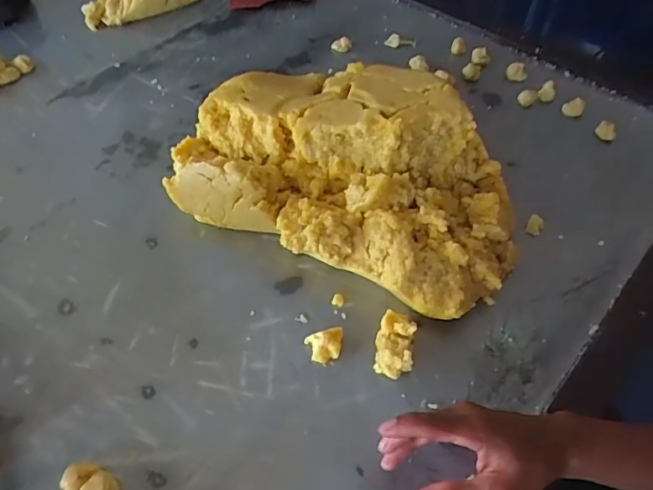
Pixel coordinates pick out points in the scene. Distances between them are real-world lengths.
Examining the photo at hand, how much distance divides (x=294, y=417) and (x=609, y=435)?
232 mm

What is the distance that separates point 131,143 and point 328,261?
29.4cm

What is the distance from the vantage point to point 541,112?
643 millimetres

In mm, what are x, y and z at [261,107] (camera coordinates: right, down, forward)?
(-64, -136, 509)

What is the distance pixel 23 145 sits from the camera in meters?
0.596

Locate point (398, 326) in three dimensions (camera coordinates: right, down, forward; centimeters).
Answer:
(6.2, 7.1, 44.4)

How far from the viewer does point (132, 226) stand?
533 millimetres

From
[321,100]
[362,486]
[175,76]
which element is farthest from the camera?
[175,76]

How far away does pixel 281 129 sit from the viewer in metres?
0.502

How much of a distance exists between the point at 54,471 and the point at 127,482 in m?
0.059

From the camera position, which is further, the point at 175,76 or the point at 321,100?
the point at 175,76

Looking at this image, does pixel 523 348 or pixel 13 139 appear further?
pixel 13 139

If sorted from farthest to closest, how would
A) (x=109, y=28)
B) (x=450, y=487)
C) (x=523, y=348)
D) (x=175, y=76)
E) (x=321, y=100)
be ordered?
(x=109, y=28), (x=175, y=76), (x=321, y=100), (x=523, y=348), (x=450, y=487)

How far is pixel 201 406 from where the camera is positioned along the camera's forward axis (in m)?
0.428

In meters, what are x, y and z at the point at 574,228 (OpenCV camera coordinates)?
(0.261, -0.017, 0.542)

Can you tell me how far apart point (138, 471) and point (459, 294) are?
0.295 metres

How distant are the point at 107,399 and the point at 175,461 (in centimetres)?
8.0

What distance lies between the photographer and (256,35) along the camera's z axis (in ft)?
2.416

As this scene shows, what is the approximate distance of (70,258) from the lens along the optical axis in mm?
508

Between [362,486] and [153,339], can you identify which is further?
[153,339]

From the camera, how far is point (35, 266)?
50.3cm

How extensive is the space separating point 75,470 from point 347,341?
9.20 inches

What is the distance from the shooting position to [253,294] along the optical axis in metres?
0.491
